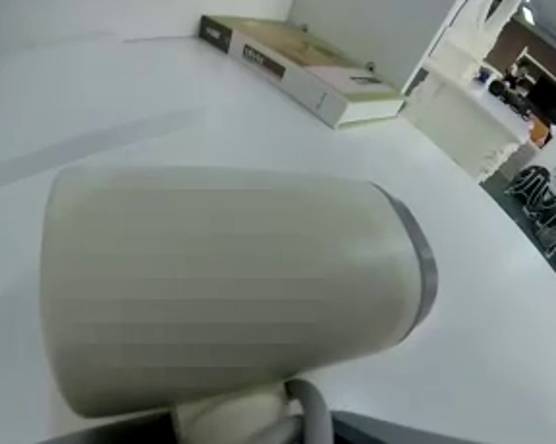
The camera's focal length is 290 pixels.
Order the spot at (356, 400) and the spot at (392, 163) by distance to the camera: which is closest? The spot at (356, 400).
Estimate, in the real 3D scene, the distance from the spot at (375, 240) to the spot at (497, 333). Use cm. 19.4 cm.
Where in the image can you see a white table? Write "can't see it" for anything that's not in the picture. (6, 139)
